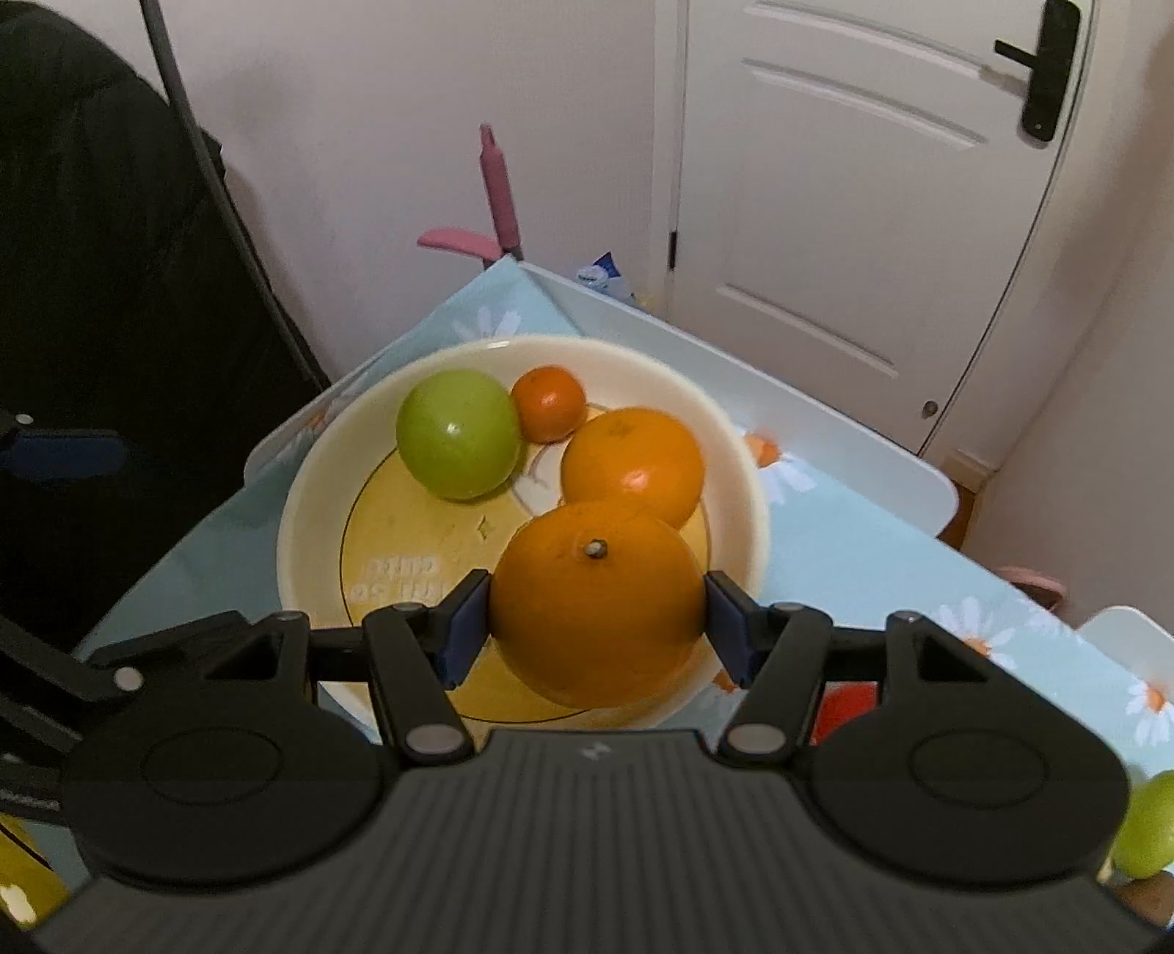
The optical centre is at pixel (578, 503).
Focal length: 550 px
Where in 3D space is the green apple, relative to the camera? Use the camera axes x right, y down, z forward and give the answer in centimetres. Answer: (-5.3, -0.7, 21.7)
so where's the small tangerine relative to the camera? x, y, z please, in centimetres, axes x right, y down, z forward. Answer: (-2.0, -2.1, 25.1)
